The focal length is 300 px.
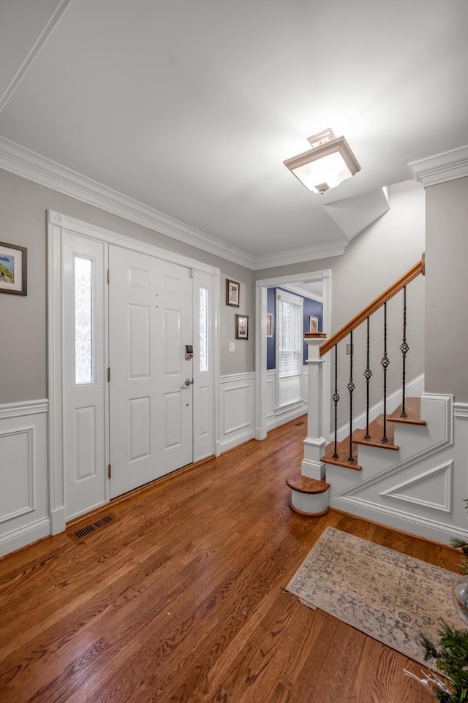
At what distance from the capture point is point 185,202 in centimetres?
252

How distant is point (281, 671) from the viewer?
1198mm

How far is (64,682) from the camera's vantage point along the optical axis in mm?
1157

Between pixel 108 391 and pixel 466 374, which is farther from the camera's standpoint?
pixel 108 391

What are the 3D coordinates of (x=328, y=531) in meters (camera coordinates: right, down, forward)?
(0.67, 1.28, 2.10)

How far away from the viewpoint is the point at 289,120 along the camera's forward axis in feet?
5.27

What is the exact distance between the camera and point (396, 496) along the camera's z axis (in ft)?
7.02

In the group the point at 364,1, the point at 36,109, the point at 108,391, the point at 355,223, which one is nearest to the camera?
the point at 364,1

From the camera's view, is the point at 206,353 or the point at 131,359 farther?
the point at 206,353

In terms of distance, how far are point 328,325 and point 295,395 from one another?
217 centimetres

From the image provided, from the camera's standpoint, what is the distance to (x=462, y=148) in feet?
6.01

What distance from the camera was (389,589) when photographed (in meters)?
1.60

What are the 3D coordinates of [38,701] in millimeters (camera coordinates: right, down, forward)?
(-726, 1302, 1099)

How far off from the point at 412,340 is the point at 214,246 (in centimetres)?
233

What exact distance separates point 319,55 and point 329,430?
130 inches

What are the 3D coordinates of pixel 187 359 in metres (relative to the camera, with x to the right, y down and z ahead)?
(-0.49, 0.08, 3.11)

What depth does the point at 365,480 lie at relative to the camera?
7.38ft

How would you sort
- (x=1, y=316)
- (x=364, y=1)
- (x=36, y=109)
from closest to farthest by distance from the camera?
1. (x=364, y=1)
2. (x=36, y=109)
3. (x=1, y=316)

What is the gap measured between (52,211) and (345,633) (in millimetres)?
2956

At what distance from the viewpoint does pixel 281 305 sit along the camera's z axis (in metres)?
4.97

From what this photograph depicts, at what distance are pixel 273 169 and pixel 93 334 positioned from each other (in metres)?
1.80

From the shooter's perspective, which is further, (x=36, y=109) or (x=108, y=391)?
(x=108, y=391)

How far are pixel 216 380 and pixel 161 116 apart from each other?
2.49 meters
